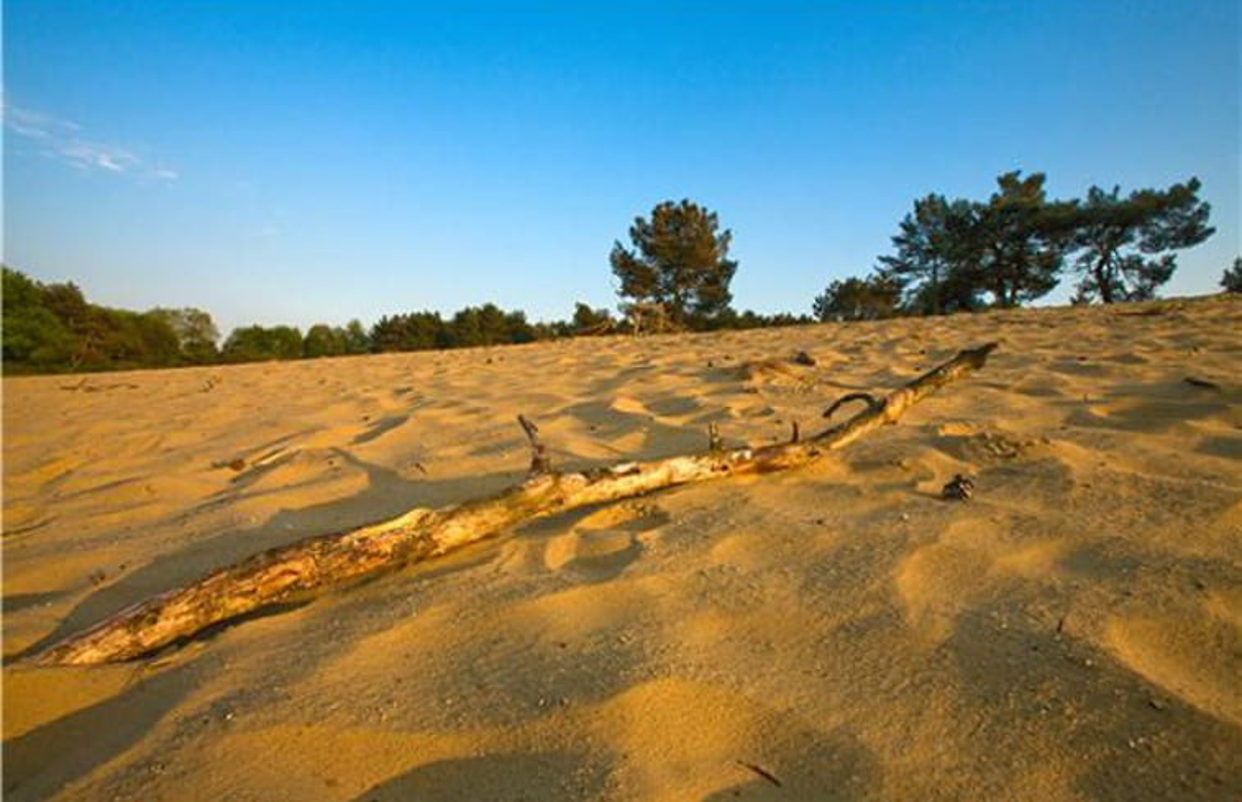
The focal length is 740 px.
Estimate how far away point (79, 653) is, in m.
1.017
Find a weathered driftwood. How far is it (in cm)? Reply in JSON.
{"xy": [460, 527], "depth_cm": 131.7}
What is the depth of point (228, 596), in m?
1.133
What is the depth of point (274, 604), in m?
1.178
